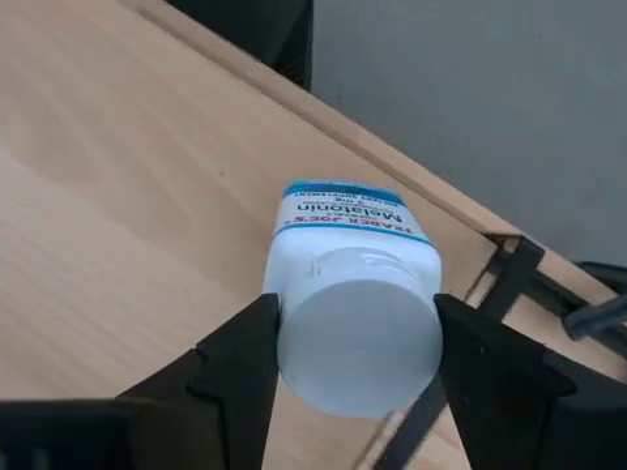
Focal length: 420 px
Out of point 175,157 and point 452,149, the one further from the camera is point 452,149.
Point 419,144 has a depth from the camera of 110 cm.
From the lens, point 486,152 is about 111 cm away.
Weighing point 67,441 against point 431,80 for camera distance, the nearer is point 67,441.
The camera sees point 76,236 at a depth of 19 cm.
